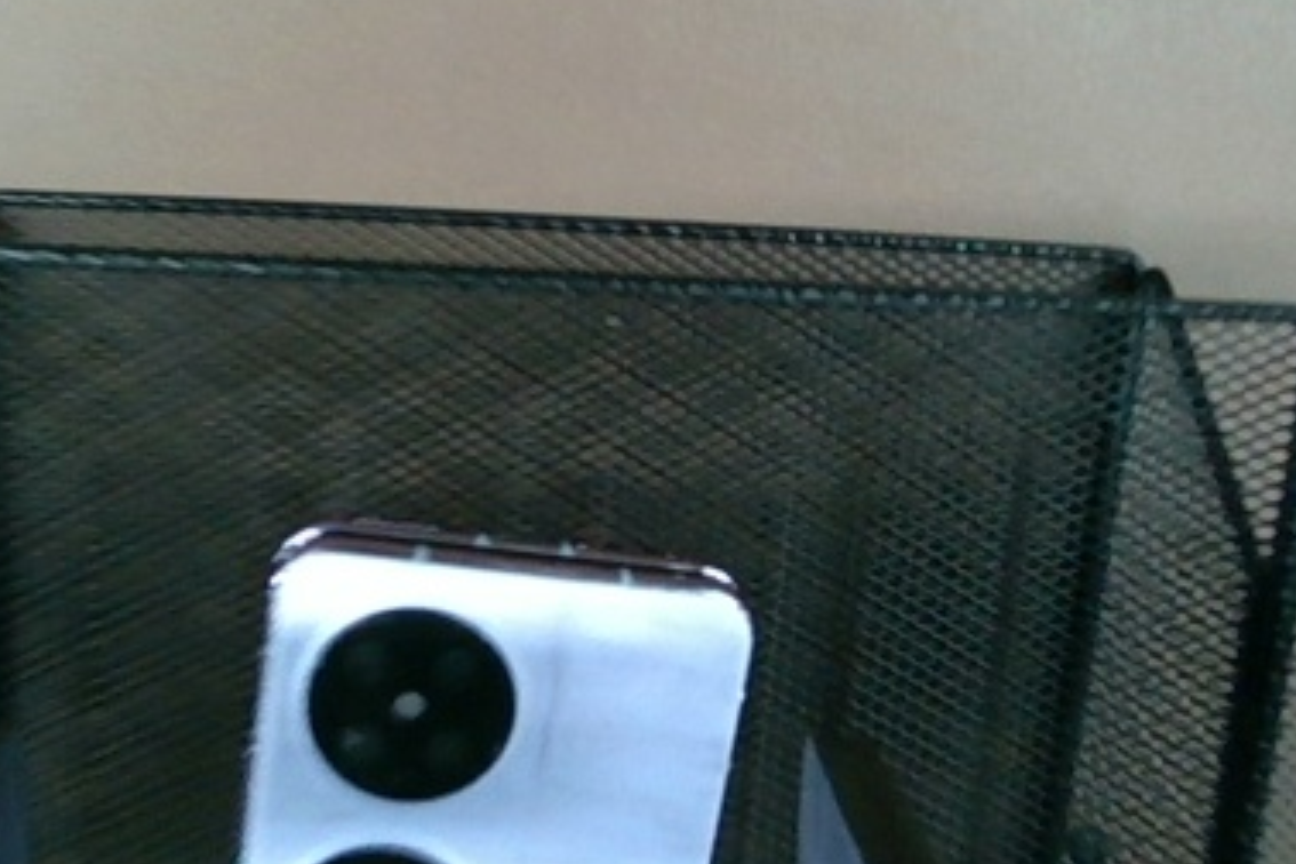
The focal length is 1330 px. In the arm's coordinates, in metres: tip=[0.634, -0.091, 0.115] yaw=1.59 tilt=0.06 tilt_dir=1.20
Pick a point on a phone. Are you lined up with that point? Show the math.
Phone: pixel (488, 800)
Going straight down, the gripper lands at: (425, 656)
Offset right in the image ≈ 0.010 m
Offset up in the image ≈ -0.024 m
Image right, in the arm's axes = (cos(yaw), sin(yaw)) = (cos(1.59), sin(1.59)) = (-0.019, 1.000)
Image up, in the arm's axes = (-sin(yaw), cos(yaw)) = (-1.000, -0.019)
Move = offset right × image right + offset up × image up = 0.010 × (-0.019, 1.000) + (-0.024) × (-1.000, -0.019) = (0.024, 0.010) m
Goal = tip + move = (0.634, -0.091) + (0.024, 0.010) = (0.658, -0.081) m
Distance to move = √(0.024² + 0.010²) = 0.026 m
Lined up (within 0.02 m)? 0.026 ≥ 0.02, so no
